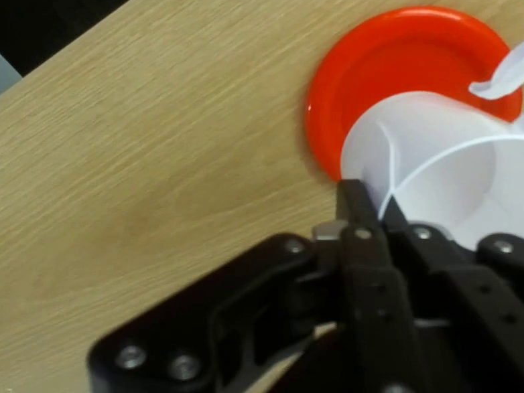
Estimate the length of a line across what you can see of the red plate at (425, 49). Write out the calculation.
Actual size ≈ 13.0 cm
Edge pixels: (305, 115), (507, 47)
Size in pixels = √((507 - 305)² + (115 - 47)²) = 213 px
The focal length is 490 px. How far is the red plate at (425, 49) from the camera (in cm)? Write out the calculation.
Distance from the camera = focal length × actual size / size in pixels = 490 × 13.0 / 213 = 29.9 cm
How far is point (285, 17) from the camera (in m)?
0.31
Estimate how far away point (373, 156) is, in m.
0.17
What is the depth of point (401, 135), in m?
0.17
